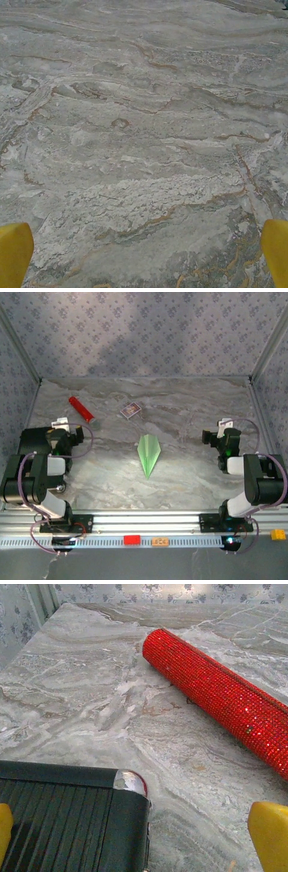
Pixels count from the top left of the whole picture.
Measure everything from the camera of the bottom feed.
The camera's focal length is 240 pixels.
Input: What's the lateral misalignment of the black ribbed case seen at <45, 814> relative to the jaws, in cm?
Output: left 3.6
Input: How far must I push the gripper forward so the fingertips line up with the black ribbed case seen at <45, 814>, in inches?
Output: 0.2
